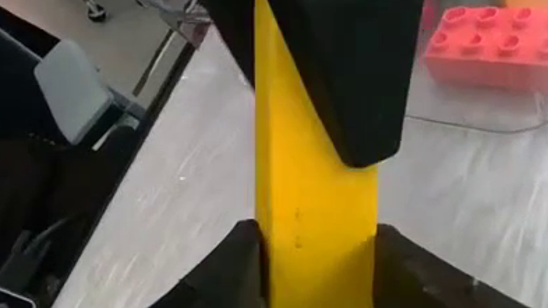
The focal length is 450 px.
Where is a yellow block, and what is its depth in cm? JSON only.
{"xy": [317, 195], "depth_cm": 9.6}
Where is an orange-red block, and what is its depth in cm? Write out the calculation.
Pixel: (506, 49)
Edge pixels: (499, 87), (506, 9)
Span in the image = sqrt((506 - 499)^2 + (87 - 9)^2) = 78 px
Physical span: about 3.6 cm
Distance from the camera = focal length * physical span / span in the image = 450 * 3.6 / 78 = 20.8 cm
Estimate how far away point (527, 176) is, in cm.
19.5
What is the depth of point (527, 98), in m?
0.213
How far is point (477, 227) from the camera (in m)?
0.196
